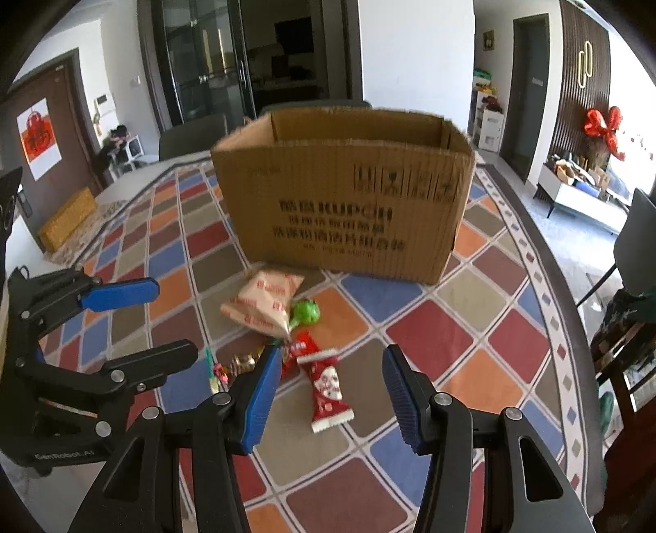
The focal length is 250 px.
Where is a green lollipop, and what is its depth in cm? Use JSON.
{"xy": [306, 313], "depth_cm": 22.6}
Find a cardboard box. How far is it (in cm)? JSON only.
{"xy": [351, 189], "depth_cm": 19.5}
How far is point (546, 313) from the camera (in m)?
0.221
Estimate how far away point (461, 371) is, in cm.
19.6
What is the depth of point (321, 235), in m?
0.243
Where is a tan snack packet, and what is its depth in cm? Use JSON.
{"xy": [260, 306], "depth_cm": 21.9}
